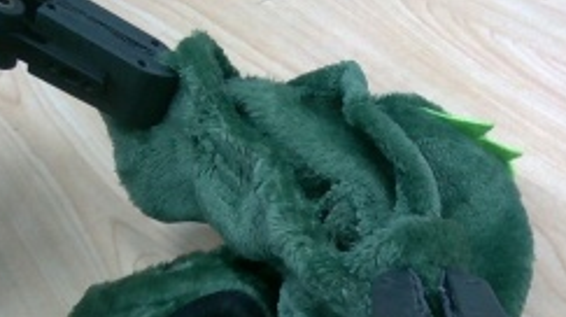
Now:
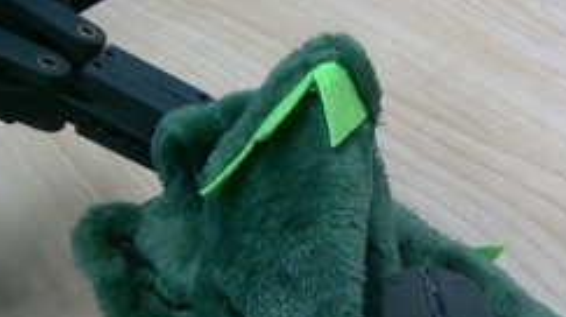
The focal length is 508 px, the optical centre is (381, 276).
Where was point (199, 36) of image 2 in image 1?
[162, 24]
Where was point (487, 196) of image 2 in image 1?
hidden
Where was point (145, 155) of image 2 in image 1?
moved
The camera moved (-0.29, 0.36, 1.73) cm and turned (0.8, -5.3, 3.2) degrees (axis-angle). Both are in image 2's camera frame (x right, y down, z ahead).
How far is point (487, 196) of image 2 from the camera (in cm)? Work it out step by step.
Match in image 1: hidden, so can't triangulate
Depth by eye ≈ 20.7 cm
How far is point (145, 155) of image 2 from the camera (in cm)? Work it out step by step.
Match in image 1: it moved, so can't triangulate
Depth by eye ≈ 15.3 cm
